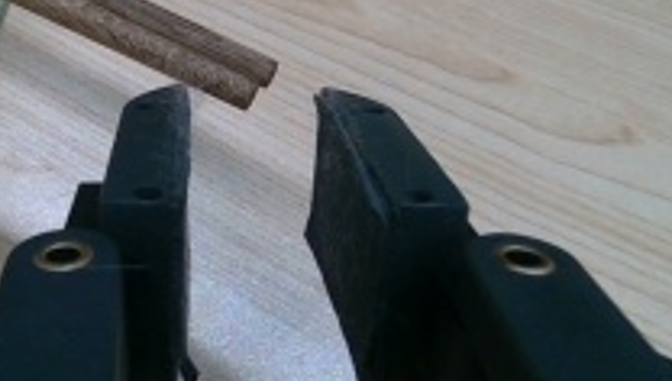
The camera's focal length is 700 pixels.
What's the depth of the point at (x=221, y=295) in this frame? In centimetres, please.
14.1 centimetres

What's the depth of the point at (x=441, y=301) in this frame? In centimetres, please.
8.3 centimetres

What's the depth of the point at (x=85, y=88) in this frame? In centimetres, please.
15.7 centimetres

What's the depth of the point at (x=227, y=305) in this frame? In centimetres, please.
14.0 centimetres

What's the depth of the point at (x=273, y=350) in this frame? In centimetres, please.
13.8 centimetres

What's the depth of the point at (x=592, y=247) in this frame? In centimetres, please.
17.2 centimetres

